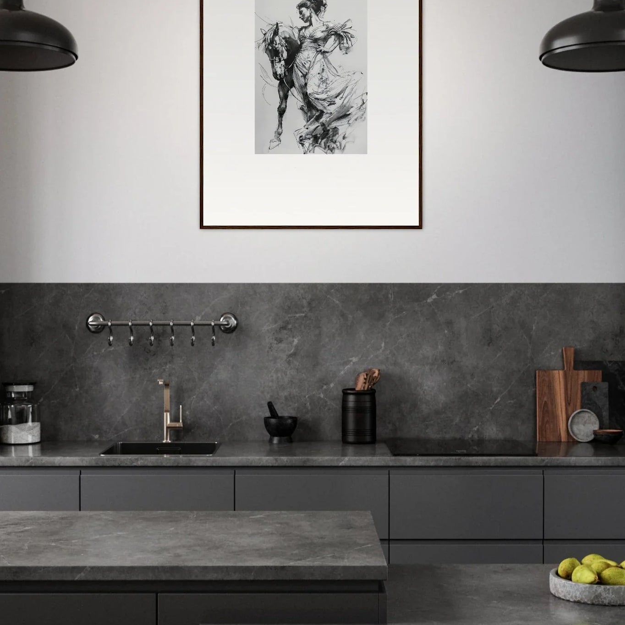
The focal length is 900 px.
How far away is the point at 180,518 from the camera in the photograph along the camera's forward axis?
2.54m

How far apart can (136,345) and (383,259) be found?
1.32 m

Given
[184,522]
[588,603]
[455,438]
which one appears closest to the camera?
[588,603]

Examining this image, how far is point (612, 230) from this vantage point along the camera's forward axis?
454 cm

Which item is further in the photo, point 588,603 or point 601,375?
point 601,375

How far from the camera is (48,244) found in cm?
454

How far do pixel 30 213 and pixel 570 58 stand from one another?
2.92m

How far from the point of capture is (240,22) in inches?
179

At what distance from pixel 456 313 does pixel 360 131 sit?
104 cm

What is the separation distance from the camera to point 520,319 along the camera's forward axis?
452cm

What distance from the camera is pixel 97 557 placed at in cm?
210

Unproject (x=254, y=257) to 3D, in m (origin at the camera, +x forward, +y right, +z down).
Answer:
(4.52, -0.29, -0.28)

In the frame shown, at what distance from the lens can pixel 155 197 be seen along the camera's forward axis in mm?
4536

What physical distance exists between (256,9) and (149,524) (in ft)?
9.77

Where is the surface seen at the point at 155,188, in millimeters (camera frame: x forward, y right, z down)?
(4538, -795, -627)

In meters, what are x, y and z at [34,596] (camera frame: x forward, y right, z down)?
(2.07, -0.65, 0.66)

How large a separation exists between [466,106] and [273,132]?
3.22 ft

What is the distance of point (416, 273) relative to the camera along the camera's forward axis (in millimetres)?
4529

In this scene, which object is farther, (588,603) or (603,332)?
(603,332)

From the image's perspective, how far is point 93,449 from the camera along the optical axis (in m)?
4.14

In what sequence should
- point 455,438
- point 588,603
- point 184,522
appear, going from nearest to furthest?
1. point 588,603
2. point 184,522
3. point 455,438

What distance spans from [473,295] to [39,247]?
220 centimetres

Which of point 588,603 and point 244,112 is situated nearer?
point 588,603
